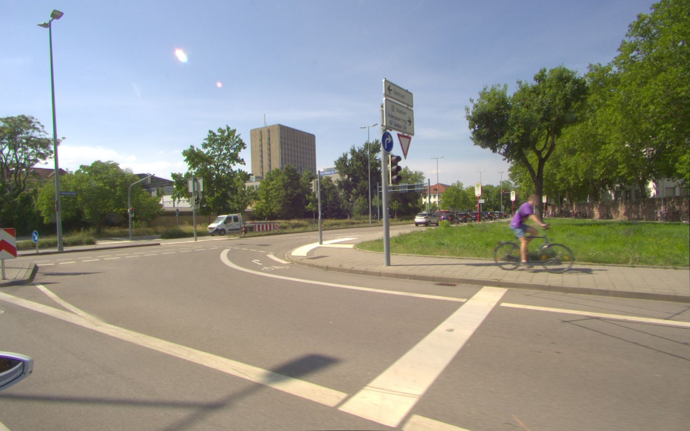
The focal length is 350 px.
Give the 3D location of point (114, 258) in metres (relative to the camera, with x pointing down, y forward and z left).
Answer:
(1.36, 13.79, 9.03)

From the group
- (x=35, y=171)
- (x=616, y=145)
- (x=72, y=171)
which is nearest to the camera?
(x=616, y=145)

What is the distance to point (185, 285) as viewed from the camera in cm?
850

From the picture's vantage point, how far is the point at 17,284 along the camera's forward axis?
8860mm

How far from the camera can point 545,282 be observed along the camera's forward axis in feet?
25.4

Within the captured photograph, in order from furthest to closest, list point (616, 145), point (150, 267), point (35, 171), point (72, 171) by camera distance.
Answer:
point (35, 171) > point (72, 171) > point (616, 145) > point (150, 267)

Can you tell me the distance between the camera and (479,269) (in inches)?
374

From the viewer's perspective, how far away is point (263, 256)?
14370 millimetres

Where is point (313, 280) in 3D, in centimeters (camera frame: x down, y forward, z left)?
(146, 921, 82)

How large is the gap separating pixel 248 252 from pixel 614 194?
70.8m

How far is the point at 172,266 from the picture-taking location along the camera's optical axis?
11.7m

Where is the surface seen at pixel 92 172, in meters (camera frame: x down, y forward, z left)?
(-5.10, 38.14, 27.30)

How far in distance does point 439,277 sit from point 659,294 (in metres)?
4.11

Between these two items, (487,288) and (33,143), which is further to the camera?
(33,143)

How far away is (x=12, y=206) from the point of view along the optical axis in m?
28.1

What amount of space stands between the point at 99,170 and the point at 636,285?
4576 centimetres

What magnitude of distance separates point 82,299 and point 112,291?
0.84 m

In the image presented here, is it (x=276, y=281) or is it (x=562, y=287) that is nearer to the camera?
(x=562, y=287)

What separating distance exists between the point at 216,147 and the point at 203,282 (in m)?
51.5

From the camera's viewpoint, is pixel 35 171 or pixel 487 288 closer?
pixel 487 288

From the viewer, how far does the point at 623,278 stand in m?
7.82

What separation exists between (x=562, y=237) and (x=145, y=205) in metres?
43.3

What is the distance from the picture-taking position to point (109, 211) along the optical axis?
39255 millimetres
